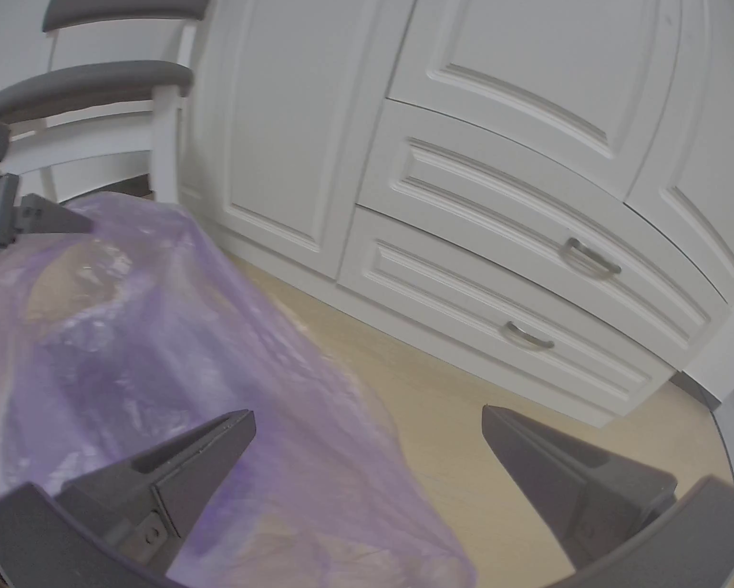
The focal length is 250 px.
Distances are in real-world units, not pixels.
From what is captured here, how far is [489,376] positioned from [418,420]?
21.6 cm

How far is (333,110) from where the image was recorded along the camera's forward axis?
1.159 feet

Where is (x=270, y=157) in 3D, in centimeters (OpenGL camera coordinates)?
(-19.5, 27.7, -44.2)

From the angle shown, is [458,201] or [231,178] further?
[231,178]

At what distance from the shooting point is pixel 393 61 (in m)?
0.283

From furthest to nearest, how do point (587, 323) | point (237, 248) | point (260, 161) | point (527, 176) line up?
point (237, 248)
point (260, 161)
point (587, 323)
point (527, 176)

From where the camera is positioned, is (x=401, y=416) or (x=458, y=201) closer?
(x=458, y=201)

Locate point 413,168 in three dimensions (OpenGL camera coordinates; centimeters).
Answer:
(7.4, 19.5, -35.7)

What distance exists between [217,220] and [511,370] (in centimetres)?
81.5

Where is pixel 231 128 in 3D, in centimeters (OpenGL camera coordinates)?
(-30.0, 36.4, -43.8)

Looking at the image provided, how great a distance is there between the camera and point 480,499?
314 mm

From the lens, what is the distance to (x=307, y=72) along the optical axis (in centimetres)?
33.0

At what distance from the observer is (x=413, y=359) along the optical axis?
53.0 centimetres

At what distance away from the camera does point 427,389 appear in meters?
0.477

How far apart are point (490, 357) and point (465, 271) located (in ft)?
0.696

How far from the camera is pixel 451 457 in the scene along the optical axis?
371mm

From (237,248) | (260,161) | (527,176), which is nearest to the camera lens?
(527,176)

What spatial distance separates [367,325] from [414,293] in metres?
0.154

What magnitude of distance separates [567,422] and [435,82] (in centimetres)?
76.3

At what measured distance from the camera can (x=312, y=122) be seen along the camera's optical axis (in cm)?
37.7

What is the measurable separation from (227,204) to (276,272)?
21.5 cm

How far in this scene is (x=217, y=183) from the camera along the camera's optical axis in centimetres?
52.7

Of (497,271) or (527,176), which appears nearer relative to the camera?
(527,176)
